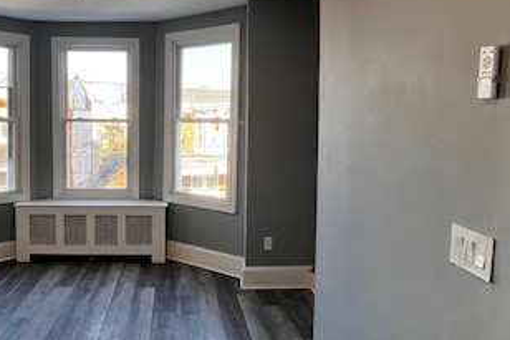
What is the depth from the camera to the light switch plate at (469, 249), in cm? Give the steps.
Edges: (452, 224), (490, 282)
Actual size across the line of sight ≈ 18.5 cm
Apparent size = √((490 - 452)² + (282 - 224)²) = 69 px
Focal length ≈ 440 px
Depth = focal length × actual size / apparent size = 440 × 18.5 / 69 = 118.0 cm
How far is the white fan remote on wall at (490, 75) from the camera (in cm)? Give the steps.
Edges: (490, 45), (487, 100)
Actual size across the line of sight ≈ 13.5 cm
Apparent size = √((490 - 487)² + (100 - 45)²) = 55 px
Depth = focal length × actual size / apparent size = 440 × 13.5 / 55 = 108.0 cm
